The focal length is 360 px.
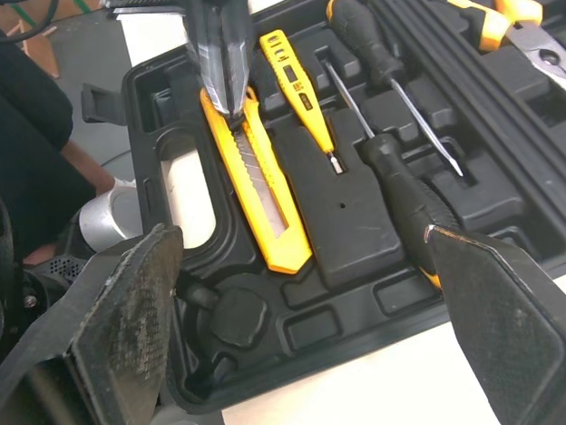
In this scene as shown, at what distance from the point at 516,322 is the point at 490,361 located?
1.4cm

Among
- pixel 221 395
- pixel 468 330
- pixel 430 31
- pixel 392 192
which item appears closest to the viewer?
pixel 468 330

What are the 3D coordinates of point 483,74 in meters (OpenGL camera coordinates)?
(0.107, 0.073, -0.189)

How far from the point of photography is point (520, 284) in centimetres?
6.4

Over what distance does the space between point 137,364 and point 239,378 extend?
97 millimetres

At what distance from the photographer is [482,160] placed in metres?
0.172

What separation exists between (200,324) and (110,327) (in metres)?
0.117

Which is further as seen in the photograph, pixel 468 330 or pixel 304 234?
pixel 304 234

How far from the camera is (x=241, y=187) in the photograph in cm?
19.2

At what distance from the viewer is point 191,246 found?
197mm

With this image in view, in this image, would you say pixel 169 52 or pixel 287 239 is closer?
pixel 287 239

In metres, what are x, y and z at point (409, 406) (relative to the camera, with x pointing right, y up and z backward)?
(0.052, -0.080, -0.147)

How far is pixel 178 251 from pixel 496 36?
21.3 cm

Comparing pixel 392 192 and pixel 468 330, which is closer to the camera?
pixel 468 330

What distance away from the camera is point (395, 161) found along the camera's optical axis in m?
0.182

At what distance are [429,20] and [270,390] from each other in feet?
0.722

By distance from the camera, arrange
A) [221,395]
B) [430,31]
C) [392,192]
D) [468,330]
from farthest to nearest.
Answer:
1. [430,31]
2. [392,192]
3. [221,395]
4. [468,330]

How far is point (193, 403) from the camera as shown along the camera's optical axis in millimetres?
143

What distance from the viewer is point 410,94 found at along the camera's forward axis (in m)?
0.200

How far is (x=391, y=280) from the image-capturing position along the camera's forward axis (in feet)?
0.535

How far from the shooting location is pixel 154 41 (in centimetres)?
29.9

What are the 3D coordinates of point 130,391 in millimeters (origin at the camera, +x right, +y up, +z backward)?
(-28, -32, -63)

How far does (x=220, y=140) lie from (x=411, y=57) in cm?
12.1
